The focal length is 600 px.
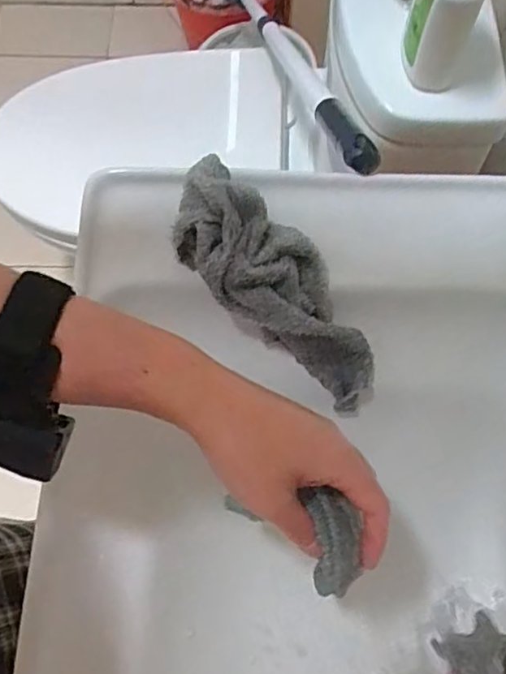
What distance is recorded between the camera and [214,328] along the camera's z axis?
1.460 ft

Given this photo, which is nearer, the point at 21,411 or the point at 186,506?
the point at 21,411

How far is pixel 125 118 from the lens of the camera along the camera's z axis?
107.5 centimetres

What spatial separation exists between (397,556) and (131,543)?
0.663ft

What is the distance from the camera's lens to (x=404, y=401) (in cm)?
45.9

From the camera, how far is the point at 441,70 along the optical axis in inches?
22.32

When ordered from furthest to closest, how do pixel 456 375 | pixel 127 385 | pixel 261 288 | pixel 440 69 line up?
pixel 440 69
pixel 456 375
pixel 261 288
pixel 127 385

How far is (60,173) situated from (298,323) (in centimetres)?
91.6

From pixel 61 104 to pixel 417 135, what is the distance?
0.67 metres

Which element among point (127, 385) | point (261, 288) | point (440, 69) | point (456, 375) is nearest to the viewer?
point (127, 385)

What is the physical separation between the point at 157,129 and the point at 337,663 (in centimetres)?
93.7

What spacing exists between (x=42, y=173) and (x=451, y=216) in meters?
0.94

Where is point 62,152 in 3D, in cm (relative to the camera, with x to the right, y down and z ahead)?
(-35.2, -34.4, 112.3)

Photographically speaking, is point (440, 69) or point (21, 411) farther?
point (440, 69)

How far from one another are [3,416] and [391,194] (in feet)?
0.98

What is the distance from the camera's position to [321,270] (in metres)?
0.42

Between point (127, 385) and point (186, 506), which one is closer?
point (127, 385)

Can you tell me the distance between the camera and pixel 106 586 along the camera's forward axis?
403 mm

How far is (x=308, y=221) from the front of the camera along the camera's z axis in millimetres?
432

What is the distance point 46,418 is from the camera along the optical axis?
0.29 metres

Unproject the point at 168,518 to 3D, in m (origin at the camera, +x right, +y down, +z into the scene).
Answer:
(-0.058, 0.126, 0.429)

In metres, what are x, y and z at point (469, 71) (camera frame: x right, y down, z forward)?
(0.216, -0.265, 0.581)

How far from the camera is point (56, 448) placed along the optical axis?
0.992ft
